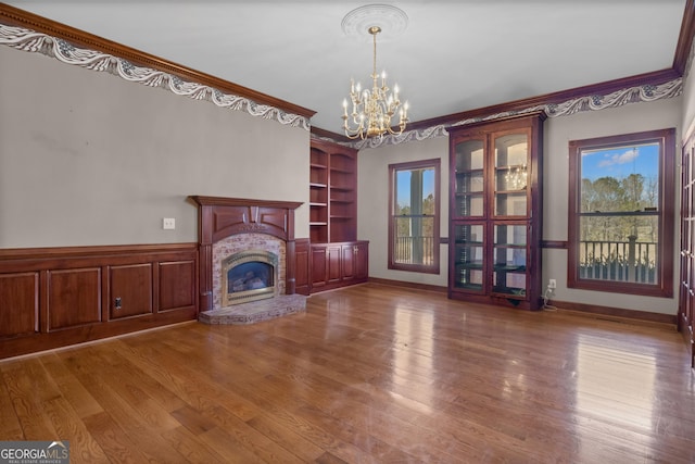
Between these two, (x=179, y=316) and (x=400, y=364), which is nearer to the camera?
(x=400, y=364)

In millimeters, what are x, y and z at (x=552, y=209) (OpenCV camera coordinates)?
(2909, -324, 4969)

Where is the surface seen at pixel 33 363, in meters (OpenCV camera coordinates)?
(-2.67, 1.11, 2.96)

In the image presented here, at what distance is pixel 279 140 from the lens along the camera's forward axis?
5305 millimetres

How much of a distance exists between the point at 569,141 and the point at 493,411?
412 centimetres

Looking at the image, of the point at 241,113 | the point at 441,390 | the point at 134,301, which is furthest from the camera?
the point at 241,113

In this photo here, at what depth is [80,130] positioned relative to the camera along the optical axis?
3.41 m

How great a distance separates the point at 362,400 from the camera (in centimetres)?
234

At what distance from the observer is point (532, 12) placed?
2975mm

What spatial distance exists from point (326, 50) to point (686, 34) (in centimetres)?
338

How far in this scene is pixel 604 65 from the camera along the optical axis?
3.96 metres

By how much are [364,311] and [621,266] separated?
3.36 m

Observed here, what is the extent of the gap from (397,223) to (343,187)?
132cm

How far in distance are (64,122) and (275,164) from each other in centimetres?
251

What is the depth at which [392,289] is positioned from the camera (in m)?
6.35

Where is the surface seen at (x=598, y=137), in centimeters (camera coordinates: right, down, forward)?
(330, -124, 459)

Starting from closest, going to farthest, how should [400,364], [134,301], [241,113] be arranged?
[400,364] < [134,301] < [241,113]

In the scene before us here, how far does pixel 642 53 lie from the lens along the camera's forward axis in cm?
368

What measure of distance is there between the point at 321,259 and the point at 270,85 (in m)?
2.91

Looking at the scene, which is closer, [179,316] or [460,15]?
[460,15]

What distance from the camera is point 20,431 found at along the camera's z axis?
197cm

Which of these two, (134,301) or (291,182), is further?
(291,182)

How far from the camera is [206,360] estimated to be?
3.04 m
